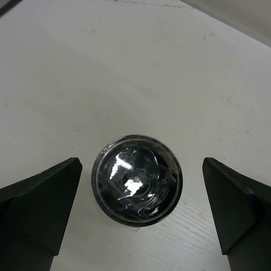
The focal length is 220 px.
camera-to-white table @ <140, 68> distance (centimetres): 35.1
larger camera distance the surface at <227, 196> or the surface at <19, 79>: surface at <19, 79>
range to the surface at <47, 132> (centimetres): 28.7
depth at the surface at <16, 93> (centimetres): 30.3
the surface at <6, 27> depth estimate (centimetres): 34.4
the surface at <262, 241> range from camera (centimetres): 7.1
